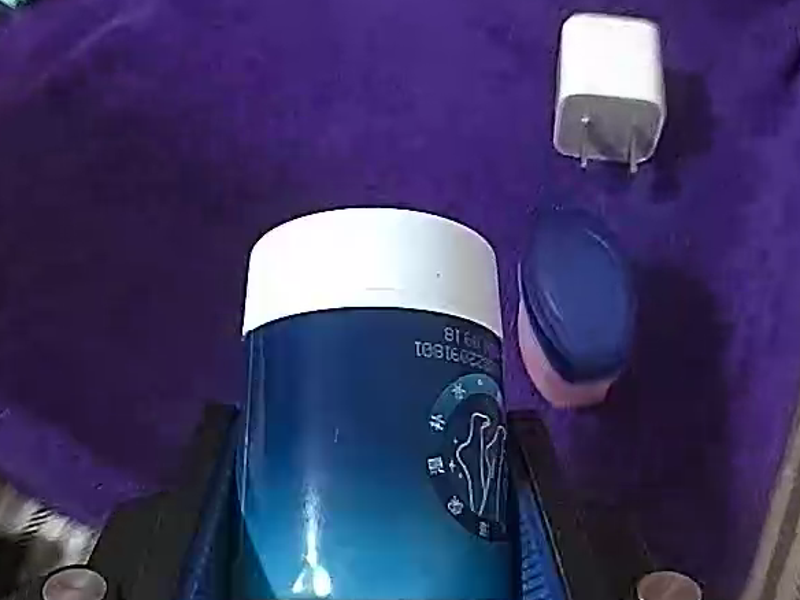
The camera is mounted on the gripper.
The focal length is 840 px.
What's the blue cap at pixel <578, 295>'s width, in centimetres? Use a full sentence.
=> The blue cap at pixel <578, 295> is approximately 2.2 cm in width.
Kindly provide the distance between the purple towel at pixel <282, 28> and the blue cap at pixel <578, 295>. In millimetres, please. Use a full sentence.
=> A string stretched from the purple towel at pixel <282, 28> to the blue cap at pixel <578, 295> would measure 138 mm.
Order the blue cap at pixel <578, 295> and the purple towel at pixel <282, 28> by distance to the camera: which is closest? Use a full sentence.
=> Of the blue cap at pixel <578, 295> and the purple towel at pixel <282, 28>, the lower depth value goes to the blue cap.
